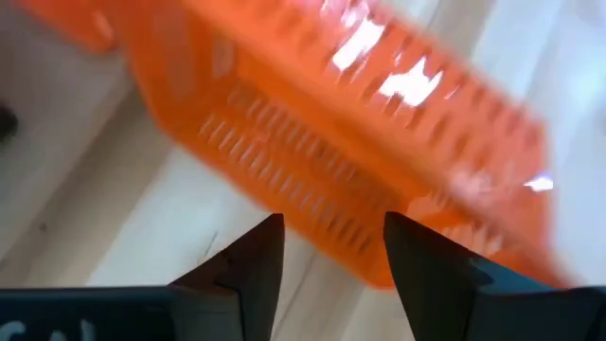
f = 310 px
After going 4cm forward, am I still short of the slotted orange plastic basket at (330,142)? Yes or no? Yes
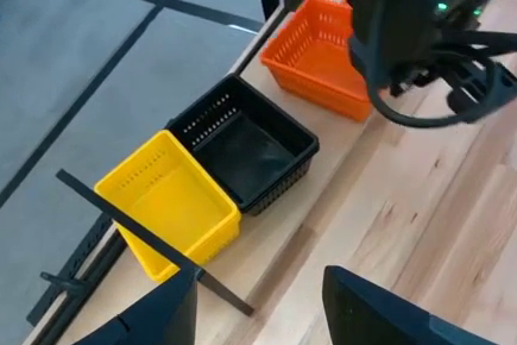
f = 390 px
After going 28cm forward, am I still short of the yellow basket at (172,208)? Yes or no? Yes
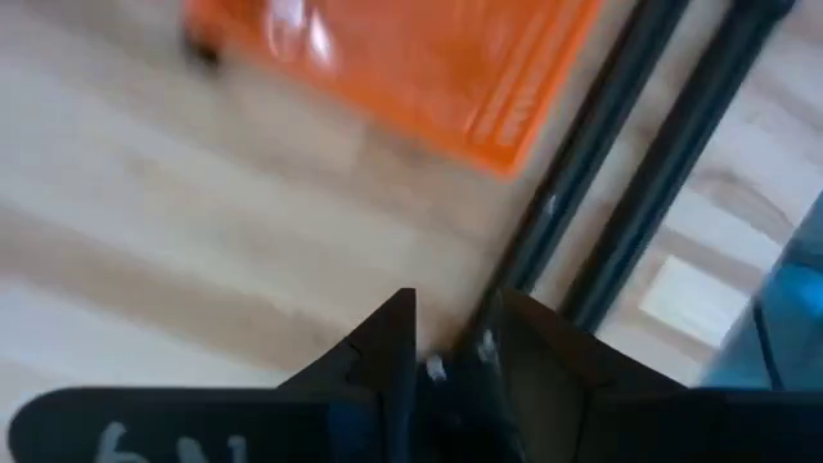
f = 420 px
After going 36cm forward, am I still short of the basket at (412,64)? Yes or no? No
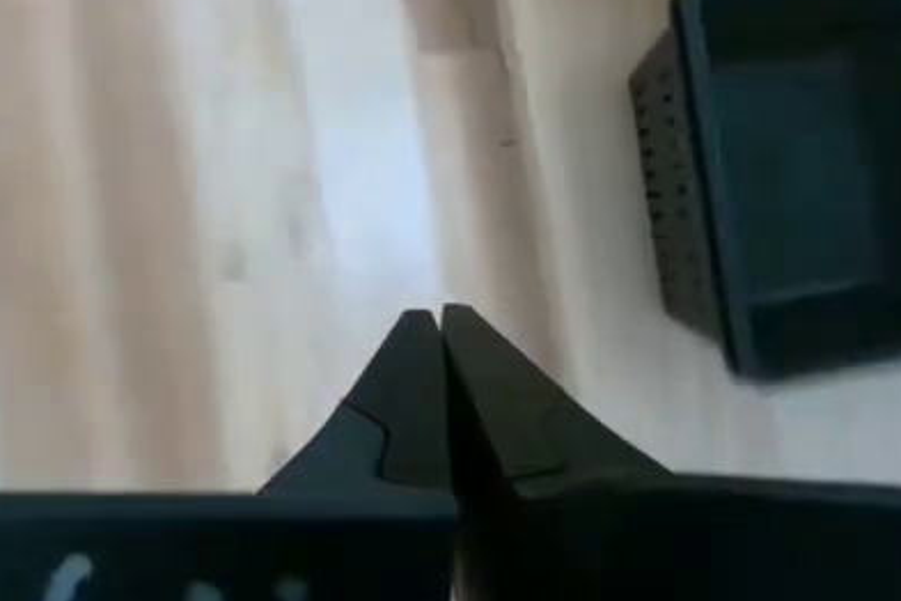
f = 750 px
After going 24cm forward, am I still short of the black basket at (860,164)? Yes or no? No
